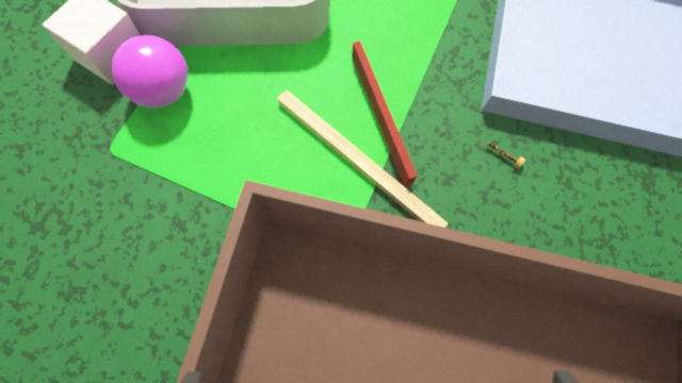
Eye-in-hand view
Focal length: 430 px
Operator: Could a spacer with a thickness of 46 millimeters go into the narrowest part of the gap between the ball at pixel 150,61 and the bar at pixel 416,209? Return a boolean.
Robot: true
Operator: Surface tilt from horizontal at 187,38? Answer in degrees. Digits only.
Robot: 90
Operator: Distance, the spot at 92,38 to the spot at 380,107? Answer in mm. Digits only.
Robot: 277
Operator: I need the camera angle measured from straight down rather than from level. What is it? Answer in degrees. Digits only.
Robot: 19
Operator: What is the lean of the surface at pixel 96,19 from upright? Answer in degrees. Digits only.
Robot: 90
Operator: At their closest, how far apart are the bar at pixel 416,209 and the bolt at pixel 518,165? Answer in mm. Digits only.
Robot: 94
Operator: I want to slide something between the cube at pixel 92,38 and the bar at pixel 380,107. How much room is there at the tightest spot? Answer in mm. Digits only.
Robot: 218
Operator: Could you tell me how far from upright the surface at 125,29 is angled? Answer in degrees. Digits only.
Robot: 0
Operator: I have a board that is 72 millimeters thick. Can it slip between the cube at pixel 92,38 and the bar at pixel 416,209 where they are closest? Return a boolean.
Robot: true
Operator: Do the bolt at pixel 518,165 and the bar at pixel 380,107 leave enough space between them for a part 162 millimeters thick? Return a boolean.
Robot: false
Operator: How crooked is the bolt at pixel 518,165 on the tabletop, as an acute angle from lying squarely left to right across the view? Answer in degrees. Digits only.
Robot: 35
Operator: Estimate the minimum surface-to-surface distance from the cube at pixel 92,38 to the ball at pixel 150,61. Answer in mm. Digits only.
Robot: 15
